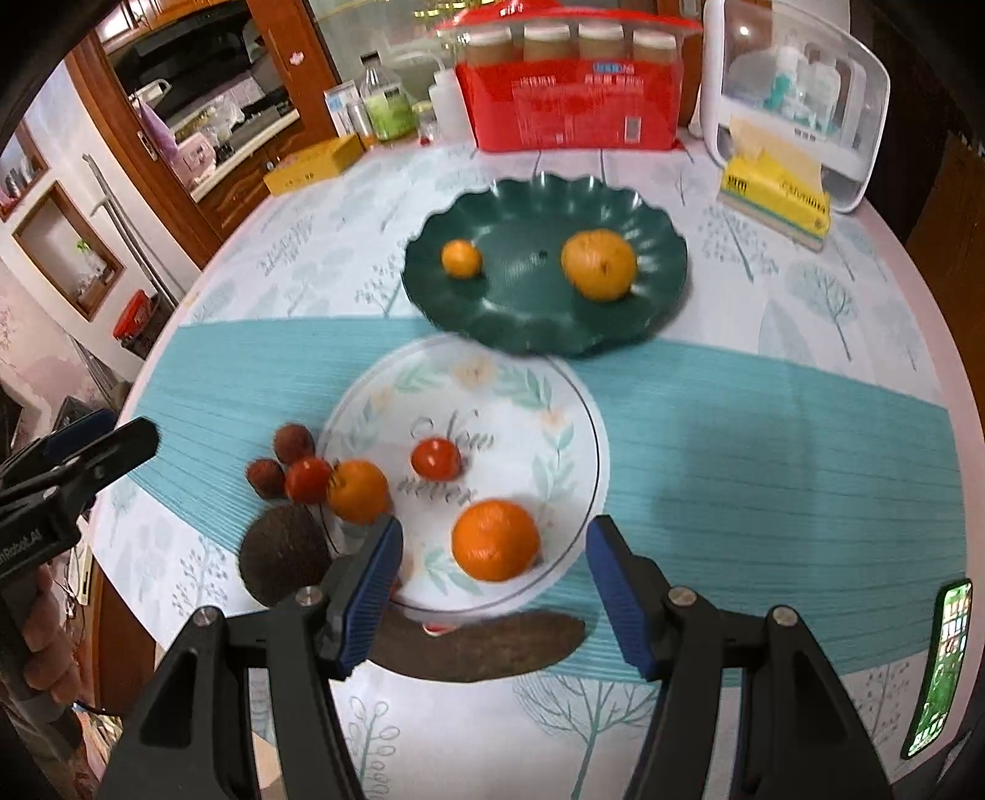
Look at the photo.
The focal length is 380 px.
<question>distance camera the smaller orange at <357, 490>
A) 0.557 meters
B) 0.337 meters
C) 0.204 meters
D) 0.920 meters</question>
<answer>C)</answer>
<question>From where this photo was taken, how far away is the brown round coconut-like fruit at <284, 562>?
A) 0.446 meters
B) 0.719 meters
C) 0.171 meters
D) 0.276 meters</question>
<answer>C)</answer>
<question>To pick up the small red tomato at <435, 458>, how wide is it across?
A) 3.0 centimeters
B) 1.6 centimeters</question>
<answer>A)</answer>
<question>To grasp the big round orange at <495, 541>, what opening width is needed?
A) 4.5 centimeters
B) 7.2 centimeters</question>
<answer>A)</answer>
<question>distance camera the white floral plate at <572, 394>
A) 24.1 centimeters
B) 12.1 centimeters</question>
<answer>A)</answer>
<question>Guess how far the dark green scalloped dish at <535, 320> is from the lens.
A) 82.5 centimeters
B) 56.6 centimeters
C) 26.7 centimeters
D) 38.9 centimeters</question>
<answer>C)</answer>
